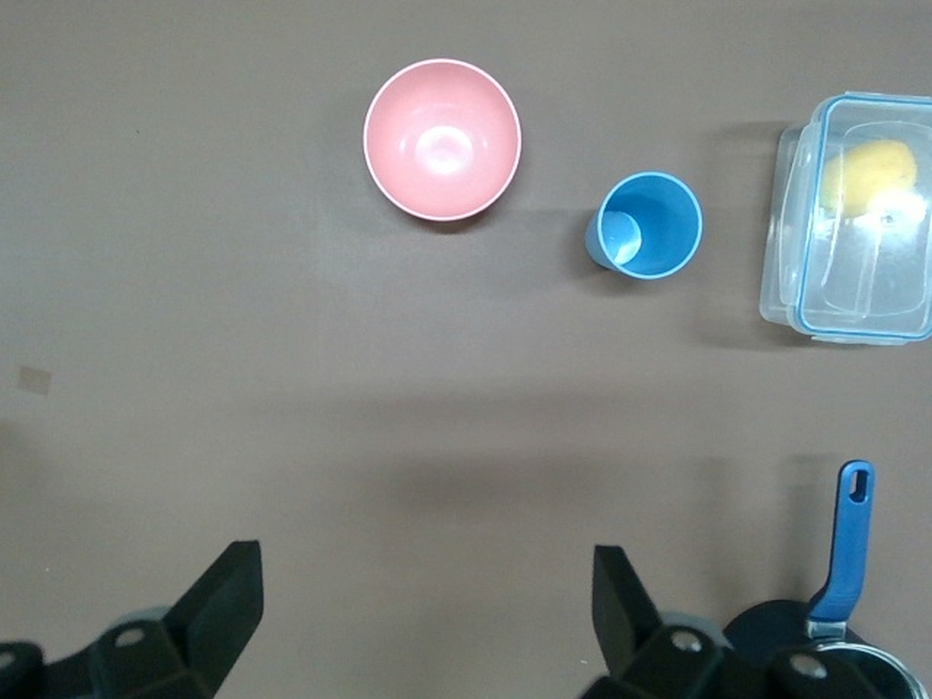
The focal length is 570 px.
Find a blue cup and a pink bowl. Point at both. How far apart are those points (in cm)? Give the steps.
Blue cup: pixel (645, 229), depth: about 52.9 cm
Pink bowl: pixel (441, 134), depth: about 52.0 cm
Gap in the image plane: about 21.0 cm
Depth gap = 52.9 - 52.0 = 0.9 cm
Distance = sqrt(gap in the image plane^2 + depth gap^2) = sqrt(21.0^2 + 0.9^2) = 21.0 cm
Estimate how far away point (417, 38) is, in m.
0.525
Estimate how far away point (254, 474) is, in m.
0.561
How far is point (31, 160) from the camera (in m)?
0.528
